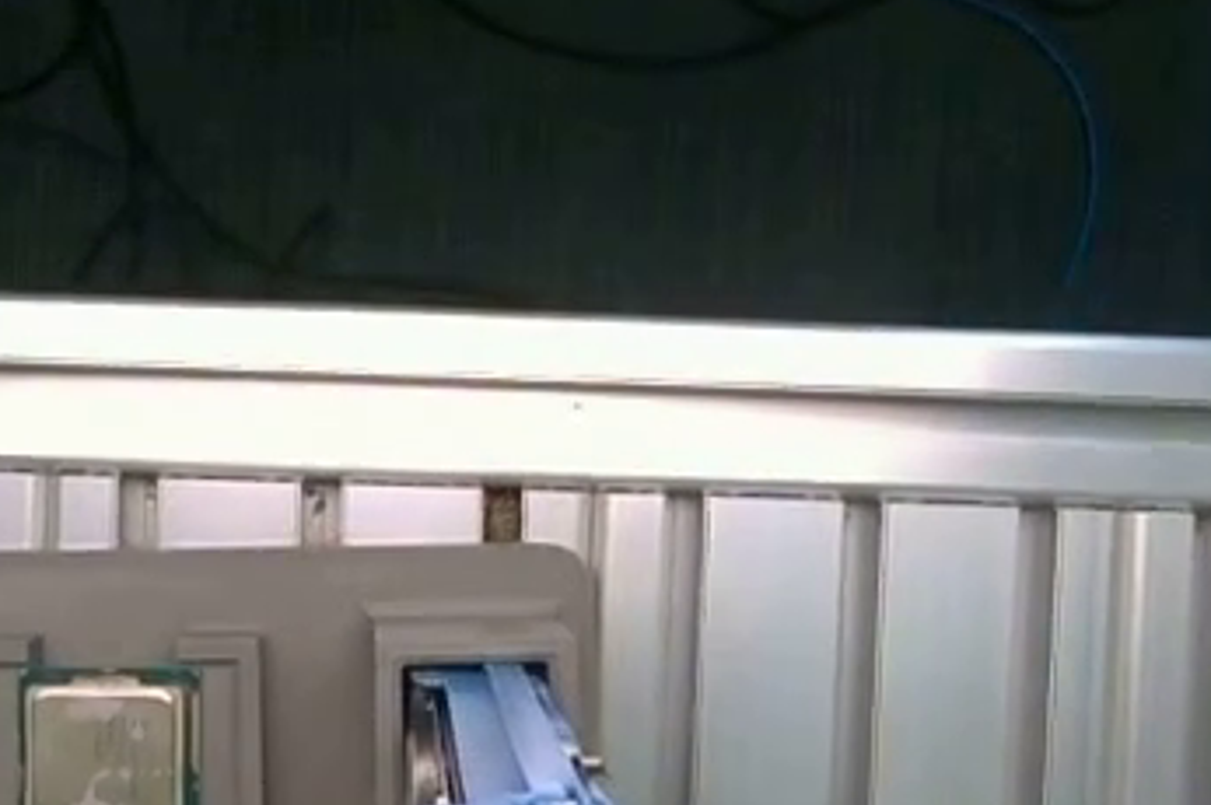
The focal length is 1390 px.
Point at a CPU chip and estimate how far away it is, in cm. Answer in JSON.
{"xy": [110, 757], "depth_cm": 28.3}
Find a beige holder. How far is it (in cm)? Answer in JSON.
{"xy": [288, 617], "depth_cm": 29.6}
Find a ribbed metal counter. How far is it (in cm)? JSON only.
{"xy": [1051, 775], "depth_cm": 30.9}
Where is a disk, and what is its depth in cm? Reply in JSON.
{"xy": [512, 775], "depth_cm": 17.8}
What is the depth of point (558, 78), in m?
1.125
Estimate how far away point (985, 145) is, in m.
1.141
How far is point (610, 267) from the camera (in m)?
1.132
